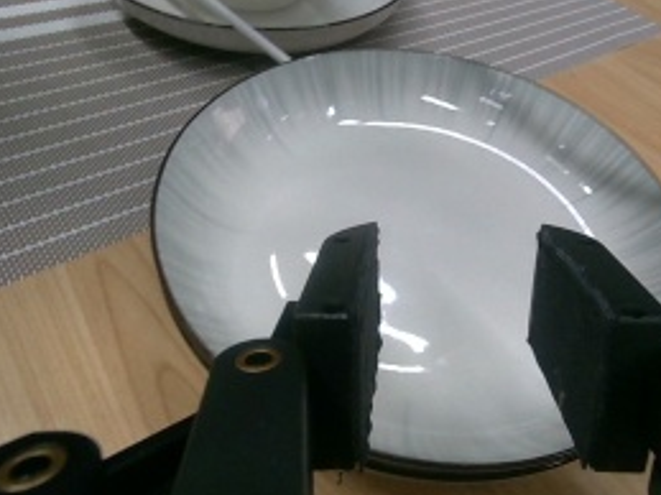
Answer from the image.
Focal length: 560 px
> Find the depth of the point at (159, 57).
29.7 cm
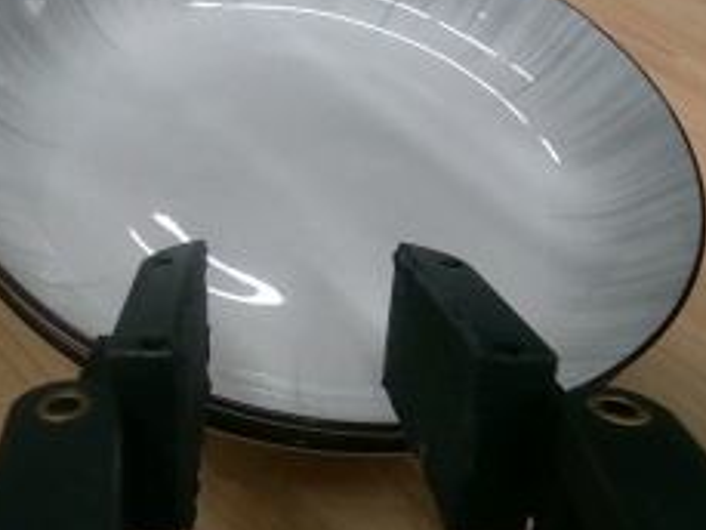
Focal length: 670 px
> Find the depth of the point at (168, 1).
20.2 cm
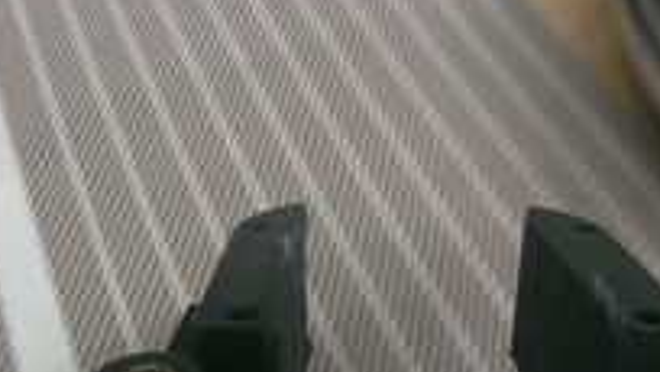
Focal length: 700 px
> Find the depth of the point at (464, 341).
14.7 cm
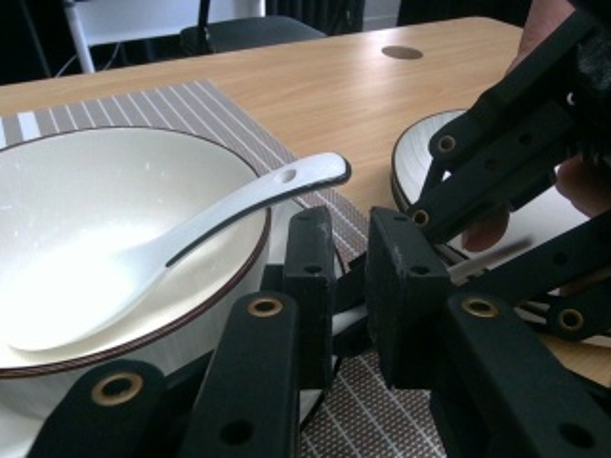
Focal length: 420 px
> Find the depth of the point at (581, 218).
24.7 cm
